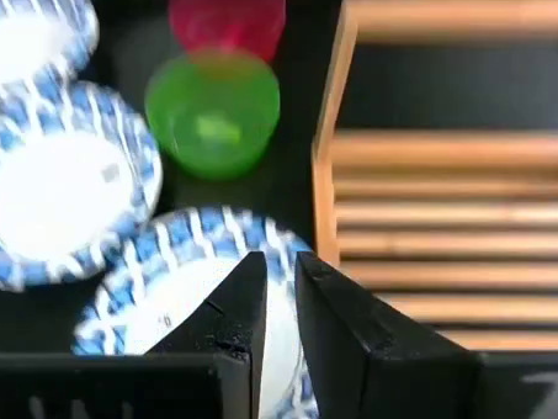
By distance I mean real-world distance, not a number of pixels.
<question>How far are pixel (x=65, y=181) and pixel (x=340, y=147) from each other? Answer in a sentence.</question>
<answer>The segment joining pixel (x=65, y=181) and pixel (x=340, y=147) has a length of 248 mm.</answer>
<question>Estimate the camera's range to pixel (x=340, y=147). Answer in a sentence.</question>
<answer>The camera is separated from pixel (x=340, y=147) by 357 mm.</answer>
<question>What's the spatial distance between pixel (x=24, y=54) and pixel (x=219, y=118)? Answer in a sentence.</question>
<answer>The estimated distance from pixel (x=219, y=118) to pixel (x=24, y=54) is 217 mm.</answer>
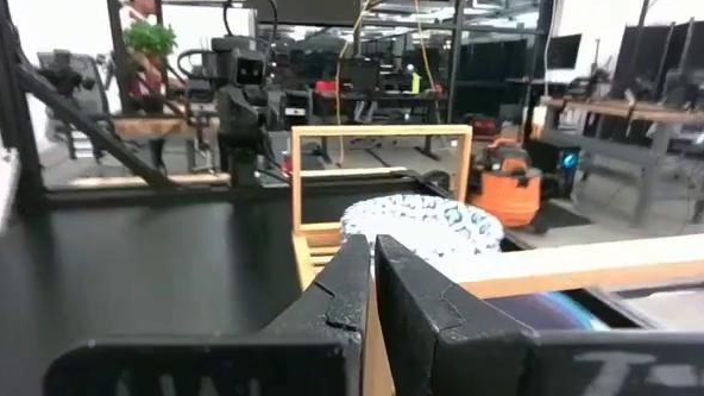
<question>How far are pixel (x=131, y=111) and pixel (x=289, y=315) from each other? Answer in a sentence.</question>
<answer>The segment joining pixel (x=131, y=111) and pixel (x=289, y=315) has a length of 2331 mm.</answer>
<question>Estimate the camera's range to pixel (x=158, y=188). Answer in a sentence.</question>
<answer>The camera is separated from pixel (x=158, y=188) by 738 mm.</answer>
<question>What's the spatial distance between pixel (x=158, y=188) and pixel (x=333, y=81)? Answer in a sentence.</question>
<answer>The estimated distance from pixel (x=333, y=81) to pixel (x=158, y=188) is 4637 mm.</answer>
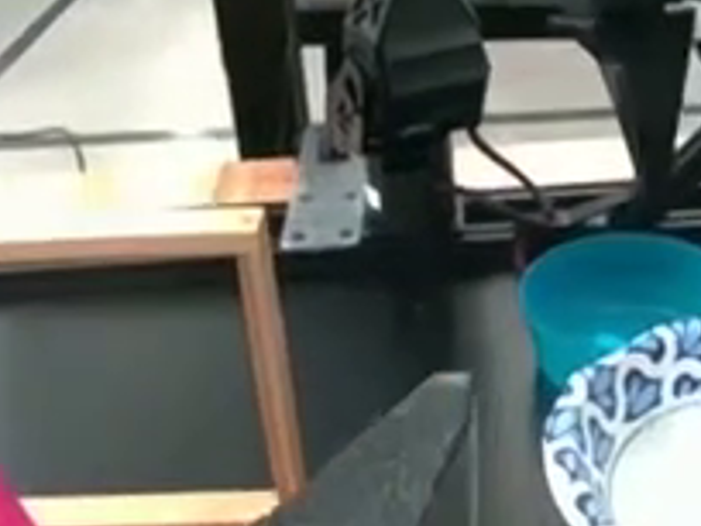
<question>How far are pixel (x=448, y=434) and pixel (x=568, y=84) from each other? Answer in a sentence.</question>
<answer>The segment joining pixel (x=448, y=434) and pixel (x=568, y=84) has a length of 3105 mm.</answer>
<question>Estimate the camera's range to pixel (x=207, y=300). Answer in a sentence.</question>
<answer>The camera is separated from pixel (x=207, y=300) by 699 mm.</answer>
<question>What's the spatial distance between pixel (x=5, y=472) and pixel (x=56, y=156)? Answer in a sentence.</question>
<answer>The estimated distance from pixel (x=56, y=156) to pixel (x=5, y=472) is 2461 mm.</answer>
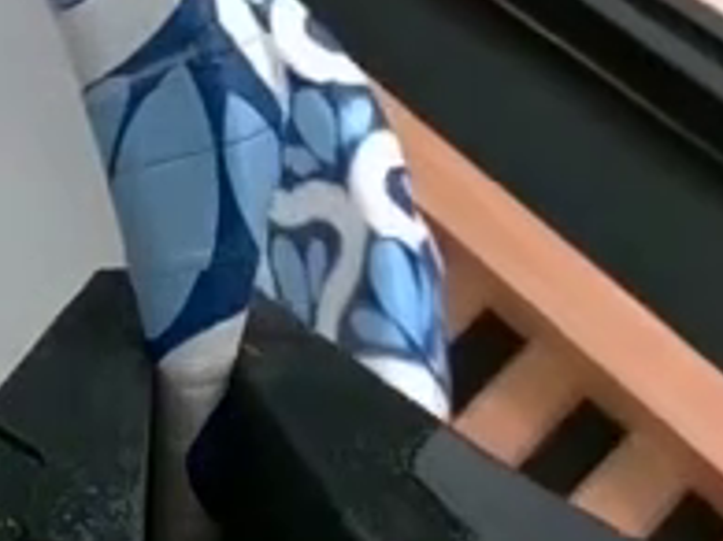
<question>How far are pixel (x=190, y=168) and pixel (x=717, y=213) from each other? Answer in a sentence.</question>
<answer>The segment joining pixel (x=190, y=168) and pixel (x=717, y=213) has a length of 226 mm.</answer>
<question>Estimate the camera's range to pixel (x=190, y=168). Answer in a sentence.</question>
<answer>The camera is separated from pixel (x=190, y=168) by 85 mm.</answer>
<question>What's the spatial distance between pixel (x=454, y=120) and pixel (x=35, y=461)? Answer in a sentence.</question>
<answer>The estimated distance from pixel (x=35, y=461) to pixel (x=454, y=120) is 231 mm.</answer>
